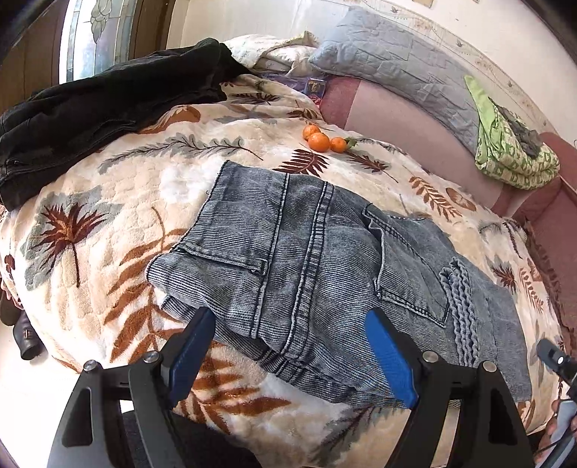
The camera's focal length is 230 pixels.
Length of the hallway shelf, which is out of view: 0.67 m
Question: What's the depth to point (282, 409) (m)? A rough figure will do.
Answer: 0.11 m

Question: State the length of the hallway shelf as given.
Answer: 0.67 m

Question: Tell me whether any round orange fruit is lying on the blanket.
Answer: Yes, there is.

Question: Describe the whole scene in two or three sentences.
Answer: A pair of faded grey-blue denim trousers lies folded on a cream blanket printed with brown and grey leaves. Black gripper fingers reach in from the bottom of the view. Behind the denim are some small orange fruits, a dark garment, a grey quilt and a green patterned bundle.

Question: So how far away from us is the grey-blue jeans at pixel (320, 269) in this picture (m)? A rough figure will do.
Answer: 0.15 m

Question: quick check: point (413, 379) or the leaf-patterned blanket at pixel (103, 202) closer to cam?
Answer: point (413, 379)

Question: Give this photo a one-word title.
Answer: Laundry

